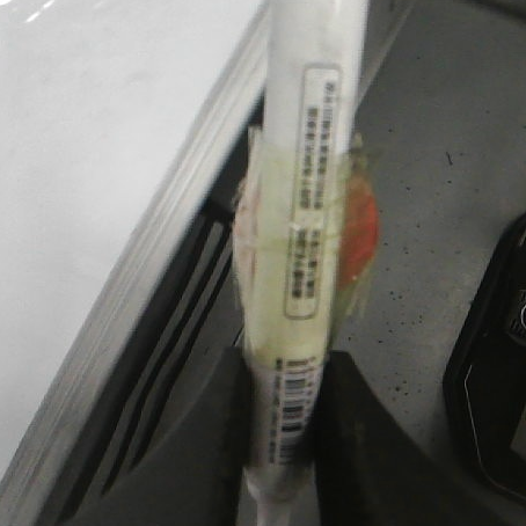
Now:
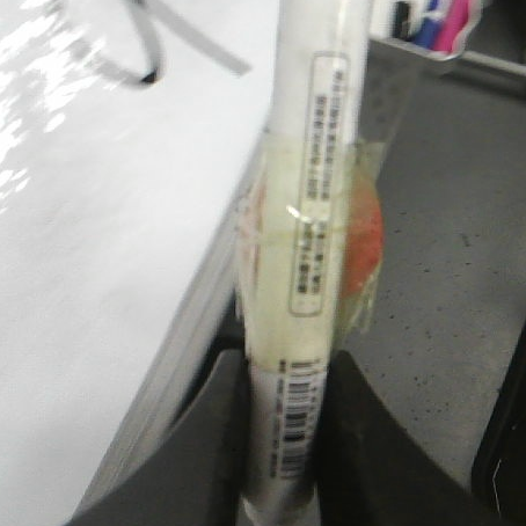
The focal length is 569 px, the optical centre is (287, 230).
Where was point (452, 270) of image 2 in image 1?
[434, 187]
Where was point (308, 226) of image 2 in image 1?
moved
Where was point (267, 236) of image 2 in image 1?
moved
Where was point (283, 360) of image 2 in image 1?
moved
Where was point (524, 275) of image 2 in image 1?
[504, 194]
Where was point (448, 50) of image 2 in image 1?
out of view
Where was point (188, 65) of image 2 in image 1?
out of view
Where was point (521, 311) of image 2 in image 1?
[499, 228]
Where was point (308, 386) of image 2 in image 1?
moved
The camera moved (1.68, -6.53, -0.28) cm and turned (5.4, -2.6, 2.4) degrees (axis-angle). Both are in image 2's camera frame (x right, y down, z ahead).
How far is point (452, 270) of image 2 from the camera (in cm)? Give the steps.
In image 1: (434, 187)
Lens distortion: small
Corrected for the turn = (434, 187) rotated by (-5.4, 2.6, -2.4) degrees = (461, 234)
Disparity in y = 234 - 270 = -36 px
Pixels from centre = 234 - 230 = 4 px
Depth = (focal length * move down - pixels from centre * move ahead) / disparity = (569 * (-6.53) - 4 * (-0.28)) / (-36) = (-3715.57 - (-1.12)) / (-36) = -3714.45 / (-36) = 103.2 cm
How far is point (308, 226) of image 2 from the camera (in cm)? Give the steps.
In image 1: it moved, so can't triangulate
Depth ≈ 8.9 cm
